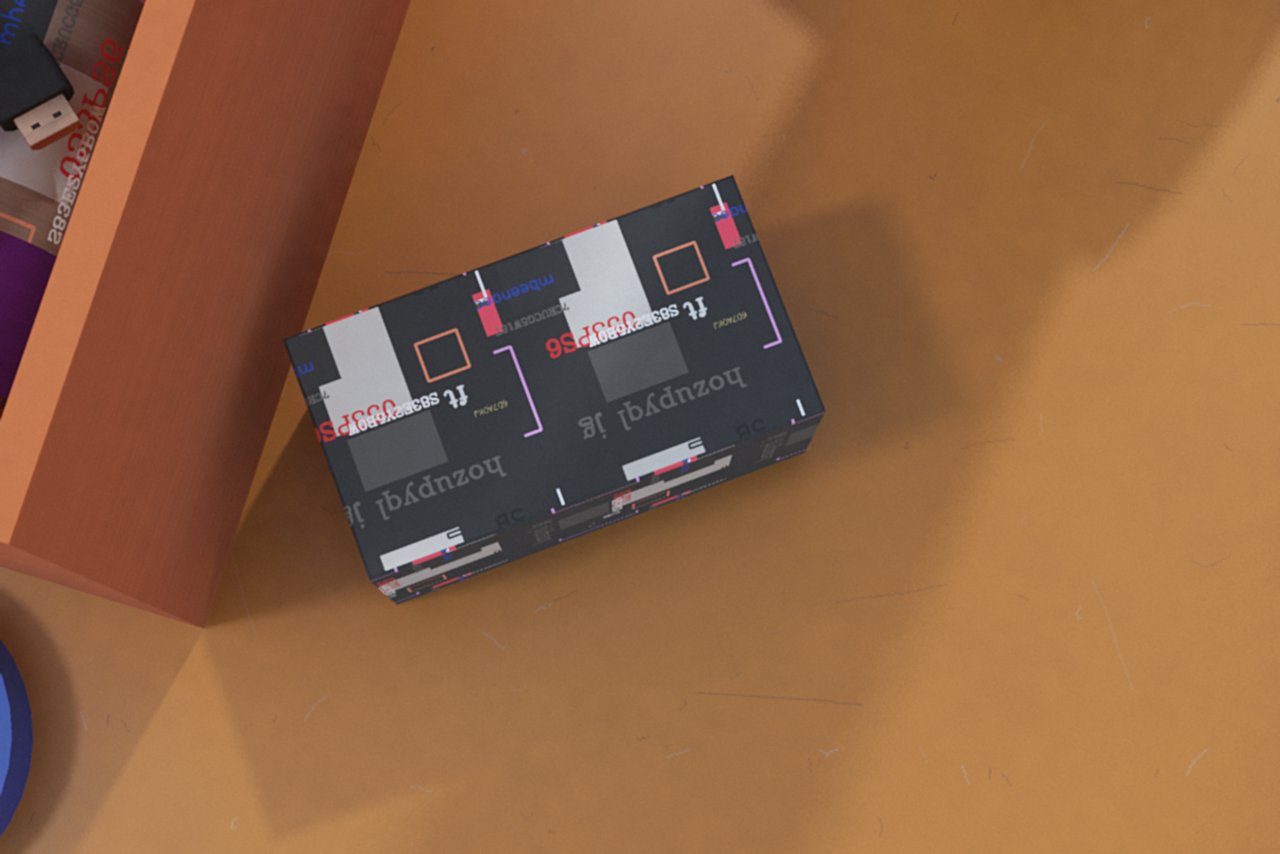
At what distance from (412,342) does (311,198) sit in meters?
0.06

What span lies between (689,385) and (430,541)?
0.247ft

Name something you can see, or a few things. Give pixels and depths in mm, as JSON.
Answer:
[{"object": "plug", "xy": [34, 93], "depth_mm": 635}]

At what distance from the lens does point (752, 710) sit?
0.68 meters

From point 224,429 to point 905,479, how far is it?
0.19m

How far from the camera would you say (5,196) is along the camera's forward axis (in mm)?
645

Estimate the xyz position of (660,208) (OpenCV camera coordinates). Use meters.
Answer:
(0.005, -0.055, 0.629)

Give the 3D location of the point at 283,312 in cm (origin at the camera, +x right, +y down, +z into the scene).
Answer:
(-9.5, -3.1, 66.5)

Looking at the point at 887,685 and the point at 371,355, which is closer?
the point at 371,355

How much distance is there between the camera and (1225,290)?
27.68 inches

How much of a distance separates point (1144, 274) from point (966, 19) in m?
0.09

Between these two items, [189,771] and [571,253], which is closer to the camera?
[571,253]

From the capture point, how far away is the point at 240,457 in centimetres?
66.6

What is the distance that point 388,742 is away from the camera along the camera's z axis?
2.239 ft

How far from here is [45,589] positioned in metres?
0.69

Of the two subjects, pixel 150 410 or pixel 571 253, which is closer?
pixel 150 410

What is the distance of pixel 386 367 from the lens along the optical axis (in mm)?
622

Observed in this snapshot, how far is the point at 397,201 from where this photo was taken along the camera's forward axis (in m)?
0.71
